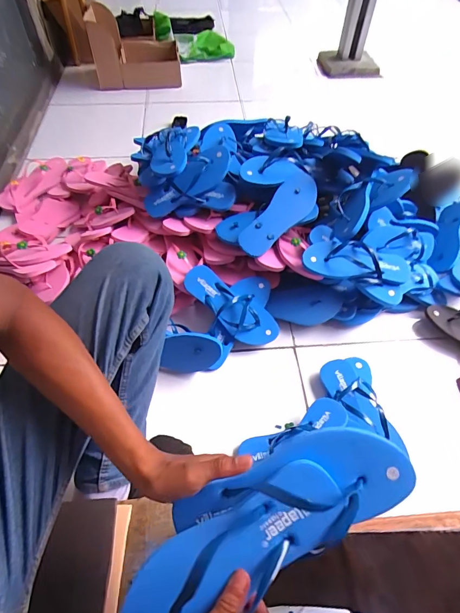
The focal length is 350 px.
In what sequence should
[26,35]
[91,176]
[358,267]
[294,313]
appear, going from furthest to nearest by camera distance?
1. [26,35]
2. [91,176]
3. [294,313]
4. [358,267]

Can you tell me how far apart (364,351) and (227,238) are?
418mm

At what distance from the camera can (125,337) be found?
0.445 meters

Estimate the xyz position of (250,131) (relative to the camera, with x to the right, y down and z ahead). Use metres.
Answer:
(0.060, -0.518, 1.034)

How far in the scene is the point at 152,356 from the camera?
1.696 feet

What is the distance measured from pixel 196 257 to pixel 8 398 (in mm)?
544

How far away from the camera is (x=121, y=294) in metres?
0.435

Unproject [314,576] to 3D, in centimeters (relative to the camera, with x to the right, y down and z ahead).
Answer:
(9.2, 29.6, 38.2)

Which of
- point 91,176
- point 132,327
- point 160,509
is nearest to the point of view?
point 132,327

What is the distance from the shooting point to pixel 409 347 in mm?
804

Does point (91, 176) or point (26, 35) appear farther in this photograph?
point (26, 35)

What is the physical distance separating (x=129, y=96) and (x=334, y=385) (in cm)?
135.2

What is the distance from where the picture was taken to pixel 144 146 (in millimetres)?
1000

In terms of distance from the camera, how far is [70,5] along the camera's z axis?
1.317 m

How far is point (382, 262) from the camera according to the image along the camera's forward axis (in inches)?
30.47

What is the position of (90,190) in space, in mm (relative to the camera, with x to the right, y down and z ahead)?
(-386, -323, 968)

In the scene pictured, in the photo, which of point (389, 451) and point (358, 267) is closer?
point (389, 451)

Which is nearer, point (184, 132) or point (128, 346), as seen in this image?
point (128, 346)

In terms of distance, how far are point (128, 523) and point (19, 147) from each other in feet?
3.716

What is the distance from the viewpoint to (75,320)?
0.440m

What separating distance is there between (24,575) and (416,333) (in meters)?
0.870

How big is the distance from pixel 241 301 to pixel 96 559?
20.07 inches

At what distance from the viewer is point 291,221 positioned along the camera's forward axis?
806 mm
